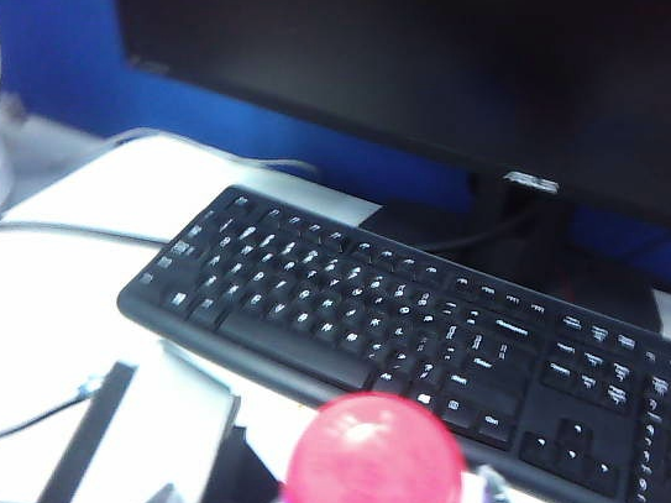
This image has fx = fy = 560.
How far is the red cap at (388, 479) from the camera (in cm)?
8.9
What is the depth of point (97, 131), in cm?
68.9
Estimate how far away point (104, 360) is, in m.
0.379
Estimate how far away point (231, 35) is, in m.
0.373
